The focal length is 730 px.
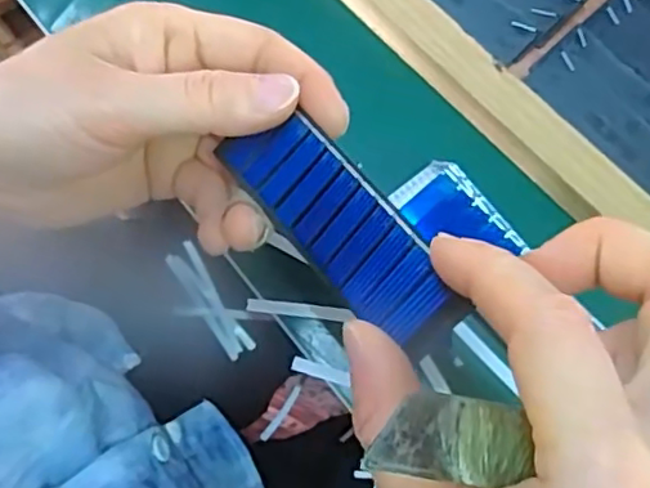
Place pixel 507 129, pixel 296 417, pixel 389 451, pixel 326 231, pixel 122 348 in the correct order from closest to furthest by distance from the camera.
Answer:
pixel 389 451, pixel 326 231, pixel 507 129, pixel 122 348, pixel 296 417

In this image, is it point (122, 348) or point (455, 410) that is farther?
point (122, 348)

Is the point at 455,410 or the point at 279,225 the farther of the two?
the point at 279,225

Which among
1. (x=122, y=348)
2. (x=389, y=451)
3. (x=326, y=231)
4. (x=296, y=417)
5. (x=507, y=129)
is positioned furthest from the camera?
(x=296, y=417)

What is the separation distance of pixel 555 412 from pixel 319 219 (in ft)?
0.316

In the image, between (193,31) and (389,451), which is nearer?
(389,451)

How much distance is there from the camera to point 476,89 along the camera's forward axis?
0.974ft

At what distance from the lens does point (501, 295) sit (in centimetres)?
16.1

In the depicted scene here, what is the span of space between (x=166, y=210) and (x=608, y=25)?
0.289m

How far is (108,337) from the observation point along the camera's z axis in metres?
0.425

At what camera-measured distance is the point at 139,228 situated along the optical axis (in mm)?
473

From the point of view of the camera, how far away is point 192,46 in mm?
229

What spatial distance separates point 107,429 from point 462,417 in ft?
0.743

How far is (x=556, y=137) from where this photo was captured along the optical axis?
285 mm

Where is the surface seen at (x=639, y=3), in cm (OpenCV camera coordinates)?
(13.9, -10.7, 31.8)

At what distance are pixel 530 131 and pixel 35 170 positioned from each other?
0.601 ft

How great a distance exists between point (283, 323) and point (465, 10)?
0.162m

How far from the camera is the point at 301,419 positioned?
495mm

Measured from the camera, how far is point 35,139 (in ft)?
0.693

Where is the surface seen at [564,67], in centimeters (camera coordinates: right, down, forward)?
(10.4, -7.7, 31.2)

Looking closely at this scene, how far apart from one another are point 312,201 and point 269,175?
1.7 centimetres

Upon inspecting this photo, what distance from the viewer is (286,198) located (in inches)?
8.72

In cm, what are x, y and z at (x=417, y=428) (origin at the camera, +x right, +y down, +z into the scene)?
(1.9, 3.8, 15.0)
